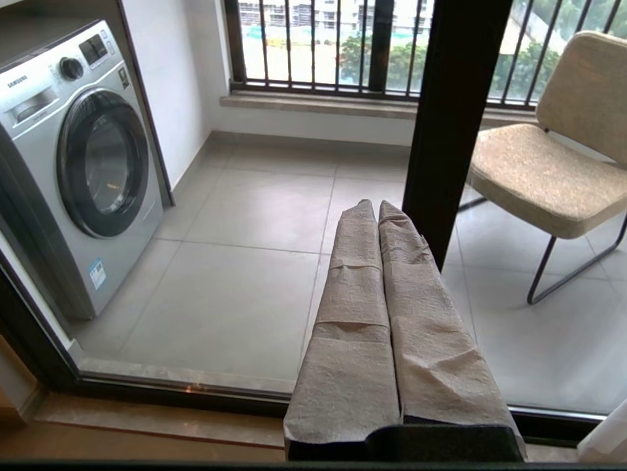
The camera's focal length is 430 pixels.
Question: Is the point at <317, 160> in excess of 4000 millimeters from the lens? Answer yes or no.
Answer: No.

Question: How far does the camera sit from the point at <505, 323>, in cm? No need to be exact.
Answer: About 142 centimeters.

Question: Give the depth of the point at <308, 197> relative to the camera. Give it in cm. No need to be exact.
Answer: About 193 centimeters.

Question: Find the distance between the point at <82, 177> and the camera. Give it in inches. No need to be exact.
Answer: About 50 inches.

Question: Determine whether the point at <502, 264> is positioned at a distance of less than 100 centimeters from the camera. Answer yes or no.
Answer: No.

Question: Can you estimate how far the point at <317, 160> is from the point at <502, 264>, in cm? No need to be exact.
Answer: About 100 centimeters.

